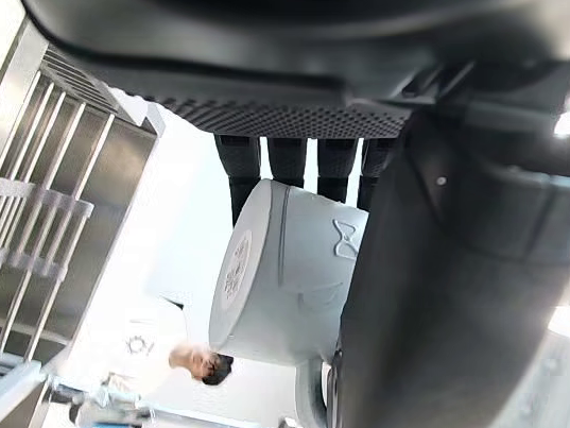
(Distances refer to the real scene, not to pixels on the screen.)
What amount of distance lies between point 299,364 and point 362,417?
36 mm

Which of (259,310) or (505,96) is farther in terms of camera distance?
(259,310)

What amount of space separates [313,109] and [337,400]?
6.7 centimetres

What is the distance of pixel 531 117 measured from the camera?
46 mm

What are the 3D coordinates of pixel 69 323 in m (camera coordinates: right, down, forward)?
(-0.342, 0.175, 0.521)

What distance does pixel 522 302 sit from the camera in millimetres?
47

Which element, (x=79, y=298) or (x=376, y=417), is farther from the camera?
(x=79, y=298)

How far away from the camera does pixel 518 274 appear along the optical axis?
46 millimetres

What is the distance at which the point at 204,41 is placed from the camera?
4.7cm

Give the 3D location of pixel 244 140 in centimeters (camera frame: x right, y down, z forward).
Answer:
(-1.5, -2.8, 12.6)

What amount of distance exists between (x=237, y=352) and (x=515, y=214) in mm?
87

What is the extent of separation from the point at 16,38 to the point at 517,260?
286 mm

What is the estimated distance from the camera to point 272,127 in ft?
0.296

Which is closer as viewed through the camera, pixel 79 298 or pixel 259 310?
pixel 259 310

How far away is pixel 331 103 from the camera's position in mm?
58

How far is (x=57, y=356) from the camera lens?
0.504 metres

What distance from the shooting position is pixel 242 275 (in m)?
0.108

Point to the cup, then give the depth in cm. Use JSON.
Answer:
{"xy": [285, 276], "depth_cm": 10.0}
